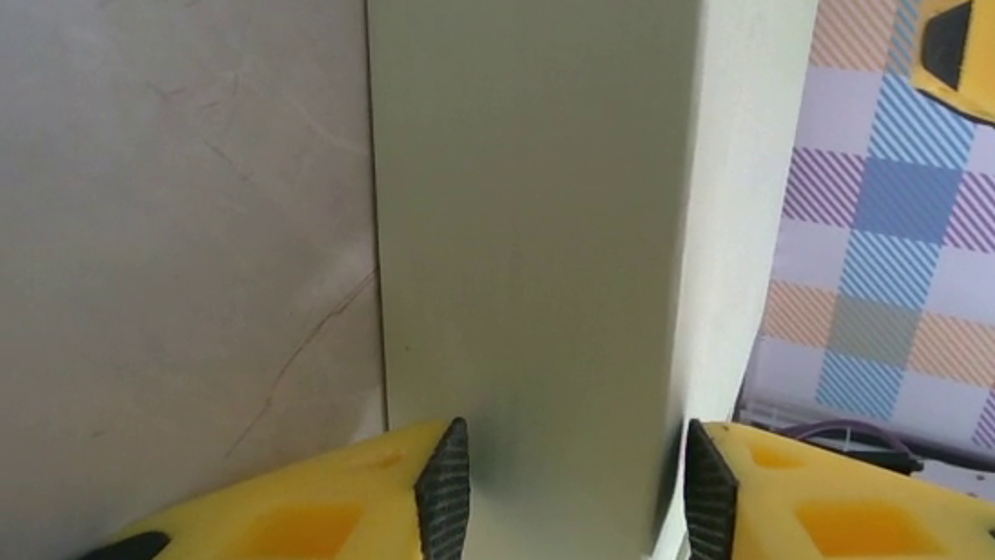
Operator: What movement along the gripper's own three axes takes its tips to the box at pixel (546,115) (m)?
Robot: left 0.003, then up 0.046, then forward 0.003
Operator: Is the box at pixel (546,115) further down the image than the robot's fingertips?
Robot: no
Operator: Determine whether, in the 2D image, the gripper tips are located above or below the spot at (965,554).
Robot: above
